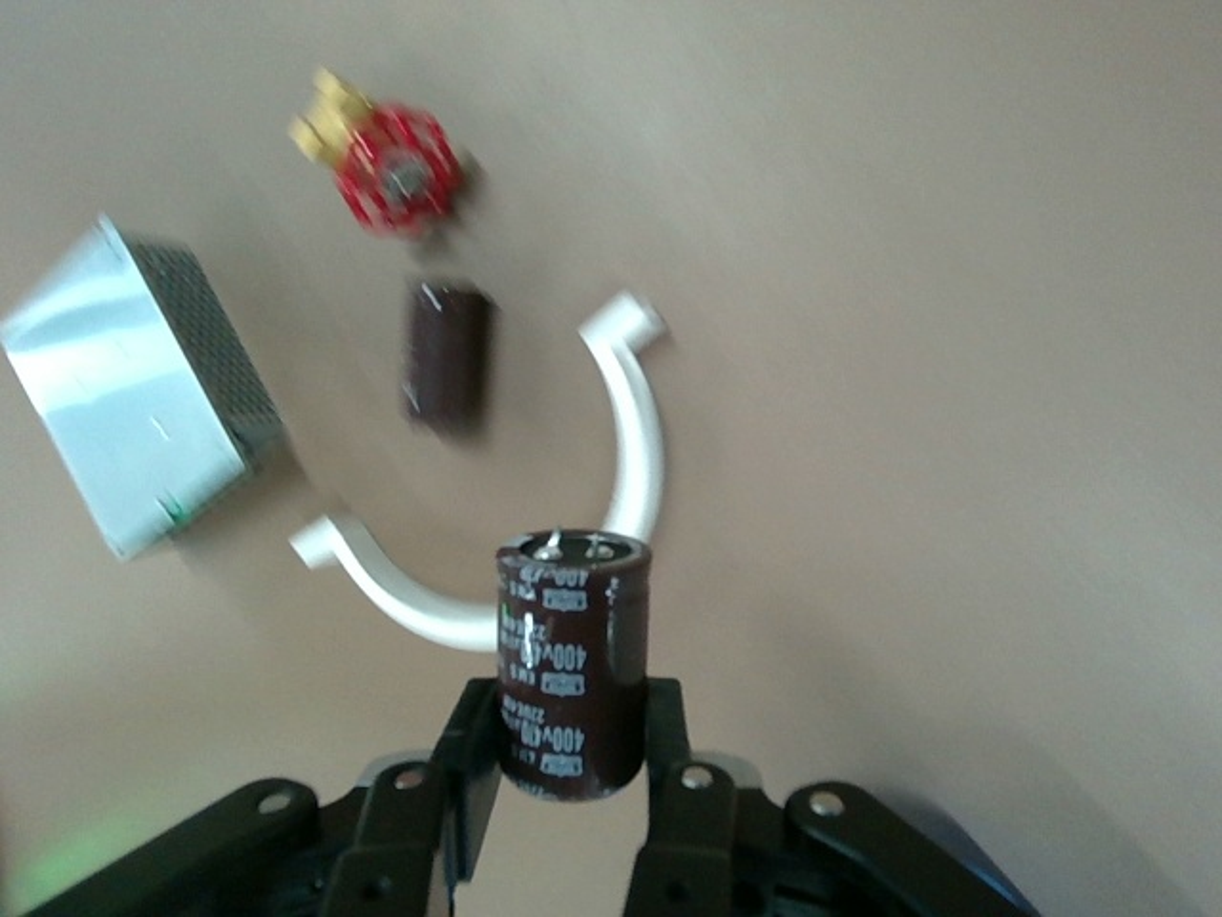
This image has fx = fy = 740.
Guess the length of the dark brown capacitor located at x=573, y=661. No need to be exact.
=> 54 millimetres.
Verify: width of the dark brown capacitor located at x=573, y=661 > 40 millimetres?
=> No.
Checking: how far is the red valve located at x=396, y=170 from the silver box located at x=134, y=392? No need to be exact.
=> 170 millimetres.
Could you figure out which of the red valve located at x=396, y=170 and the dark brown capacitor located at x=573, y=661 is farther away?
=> The red valve.
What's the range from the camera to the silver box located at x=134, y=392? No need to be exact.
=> 346 millimetres.
